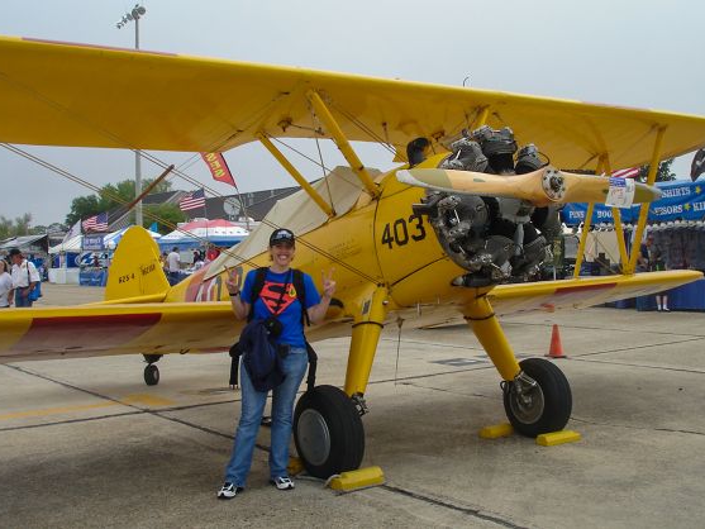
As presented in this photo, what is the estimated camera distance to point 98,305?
4.84 meters

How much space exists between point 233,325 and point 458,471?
1.94 metres

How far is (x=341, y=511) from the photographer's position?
381 cm

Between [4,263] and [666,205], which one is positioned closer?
[4,263]

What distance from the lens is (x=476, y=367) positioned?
937 centimetres

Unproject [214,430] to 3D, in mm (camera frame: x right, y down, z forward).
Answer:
(-1205, 1453, 6046)

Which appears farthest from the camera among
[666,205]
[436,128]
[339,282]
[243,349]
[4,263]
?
[666,205]

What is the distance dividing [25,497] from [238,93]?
9.99 ft

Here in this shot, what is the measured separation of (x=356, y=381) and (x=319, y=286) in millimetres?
1199

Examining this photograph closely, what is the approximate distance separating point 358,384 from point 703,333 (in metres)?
9.54

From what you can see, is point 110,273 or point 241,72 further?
point 110,273

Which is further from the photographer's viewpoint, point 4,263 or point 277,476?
point 4,263

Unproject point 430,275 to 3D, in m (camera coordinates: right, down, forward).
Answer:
(0.53, 0.07, 4.67)

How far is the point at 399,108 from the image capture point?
18.9 ft

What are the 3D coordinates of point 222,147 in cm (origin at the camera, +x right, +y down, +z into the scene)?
(-117, -105, 620)

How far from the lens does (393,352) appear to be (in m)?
11.2

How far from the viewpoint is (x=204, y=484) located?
4468 millimetres

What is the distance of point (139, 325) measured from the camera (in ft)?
15.3

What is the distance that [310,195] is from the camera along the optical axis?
5.46 m

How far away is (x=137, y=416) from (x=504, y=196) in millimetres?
4364

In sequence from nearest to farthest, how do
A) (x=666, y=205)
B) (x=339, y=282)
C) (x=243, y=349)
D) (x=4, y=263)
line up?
(x=243, y=349) → (x=339, y=282) → (x=4, y=263) → (x=666, y=205)

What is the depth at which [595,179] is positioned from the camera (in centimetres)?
440

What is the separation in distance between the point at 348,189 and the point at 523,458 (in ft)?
7.84
